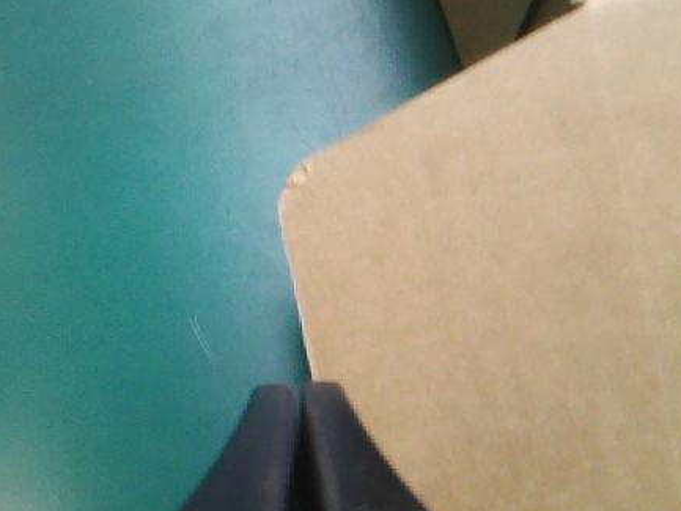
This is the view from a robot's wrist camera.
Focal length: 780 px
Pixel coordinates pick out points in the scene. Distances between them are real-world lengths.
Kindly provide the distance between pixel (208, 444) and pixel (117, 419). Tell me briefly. I'd say 0.033 m.
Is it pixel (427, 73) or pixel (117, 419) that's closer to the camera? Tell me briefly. That would be pixel (117, 419).
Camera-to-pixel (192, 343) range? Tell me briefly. Maybe 0.279 m.
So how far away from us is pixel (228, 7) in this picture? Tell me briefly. Estimated at 0.317 m.
